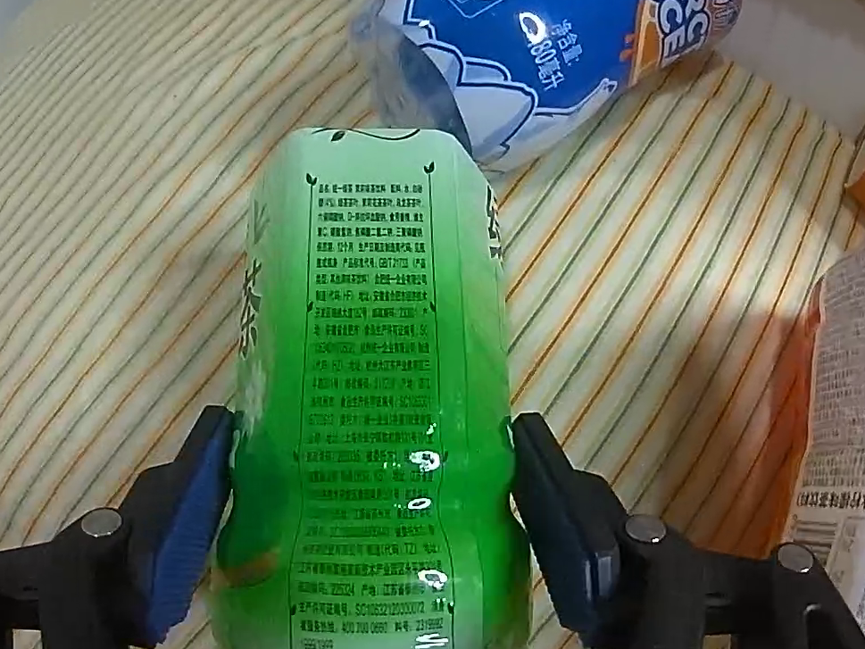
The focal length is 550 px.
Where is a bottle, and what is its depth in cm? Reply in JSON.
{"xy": [370, 581], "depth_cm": 7.6}
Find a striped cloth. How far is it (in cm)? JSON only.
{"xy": [28, 336], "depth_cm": 16.7}
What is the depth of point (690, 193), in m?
0.155
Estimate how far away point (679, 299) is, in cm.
14.4
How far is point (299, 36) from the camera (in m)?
0.198
